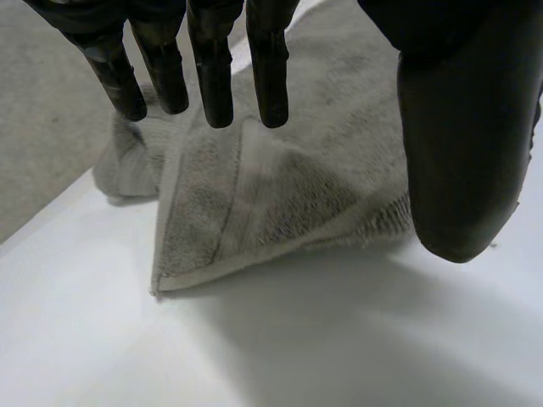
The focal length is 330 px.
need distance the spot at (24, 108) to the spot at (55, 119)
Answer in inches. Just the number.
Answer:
1.8
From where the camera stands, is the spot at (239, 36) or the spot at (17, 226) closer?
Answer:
spot at (17, 226)
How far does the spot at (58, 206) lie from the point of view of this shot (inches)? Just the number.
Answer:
21.9
